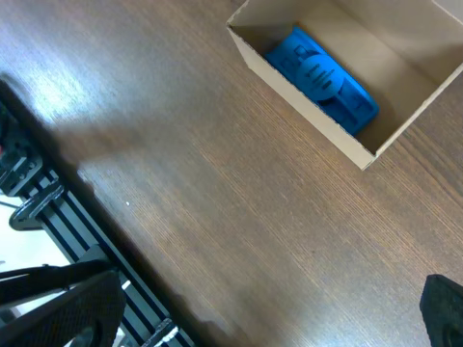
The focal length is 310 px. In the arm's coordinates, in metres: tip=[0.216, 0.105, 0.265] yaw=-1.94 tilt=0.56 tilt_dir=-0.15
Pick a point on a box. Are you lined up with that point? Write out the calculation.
Box: at (404, 42)
Going straight down, the gripper lands at: (305, 229)
Gap right in the image ≈ 0.112 m
Gap up in the image ≈ 0.209 m
Image right, in the arm's axes = (cos(yaw), sin(yaw)) = (cos(-1.94), sin(-1.94)) = (-0.361, -0.933)
Image up, in the arm's axes = (-sin(yaw), cos(yaw)) = (0.933, -0.361)
Move = gap right × image right + gap up × image up = 0.112 × (-0.361, -0.933) + 0.209 × (0.933, -0.361) = (0.155, -0.180) m
New position = tip + move = (0.216, 0.105) + (0.155, -0.180) = (0.371, -0.075) m
Distance to move = √(0.155² + (-0.180)²) = 0.238 m
Lined up (within 0.02 m)? 0.238 ≥ 0.02, so no
